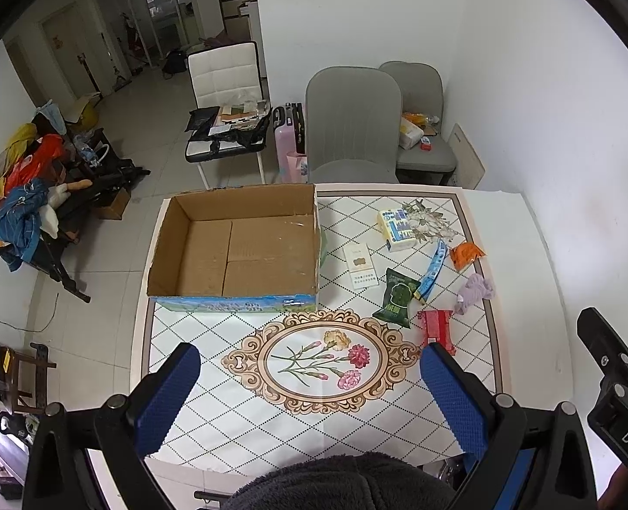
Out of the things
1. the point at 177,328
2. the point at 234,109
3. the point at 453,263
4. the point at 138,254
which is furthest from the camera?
the point at 138,254

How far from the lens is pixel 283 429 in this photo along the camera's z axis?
43.3cm

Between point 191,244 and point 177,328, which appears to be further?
point 191,244

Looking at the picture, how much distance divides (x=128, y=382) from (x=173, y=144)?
1.874 meters

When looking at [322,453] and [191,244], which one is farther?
[191,244]

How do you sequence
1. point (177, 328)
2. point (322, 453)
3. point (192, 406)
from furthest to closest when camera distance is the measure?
point (177, 328) → point (192, 406) → point (322, 453)

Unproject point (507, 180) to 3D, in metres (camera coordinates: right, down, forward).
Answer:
(0.764, -0.302, 0.821)

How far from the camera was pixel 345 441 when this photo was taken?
421 millimetres

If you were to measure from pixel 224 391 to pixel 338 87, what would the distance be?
1.029m

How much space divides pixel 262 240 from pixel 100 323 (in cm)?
141.1

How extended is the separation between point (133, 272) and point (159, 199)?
0.572 metres

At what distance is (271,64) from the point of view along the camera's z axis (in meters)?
1.109

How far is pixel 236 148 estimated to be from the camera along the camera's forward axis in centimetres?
122.2

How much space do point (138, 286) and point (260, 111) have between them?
4.039ft

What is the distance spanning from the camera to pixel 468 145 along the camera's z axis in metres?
1.060

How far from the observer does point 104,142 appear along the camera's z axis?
160.5 cm

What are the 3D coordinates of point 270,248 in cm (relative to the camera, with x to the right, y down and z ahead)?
(-10.0, -1.4, 60.4)

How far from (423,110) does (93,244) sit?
92.93 inches

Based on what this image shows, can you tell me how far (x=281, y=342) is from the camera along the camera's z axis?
0.516 m

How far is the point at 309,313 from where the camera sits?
1.782 ft

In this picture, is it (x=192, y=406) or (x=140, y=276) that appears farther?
(x=140, y=276)

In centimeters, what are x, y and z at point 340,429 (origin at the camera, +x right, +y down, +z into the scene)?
(5.3, 33.4, 43.3)

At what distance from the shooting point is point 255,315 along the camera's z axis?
1.777 ft
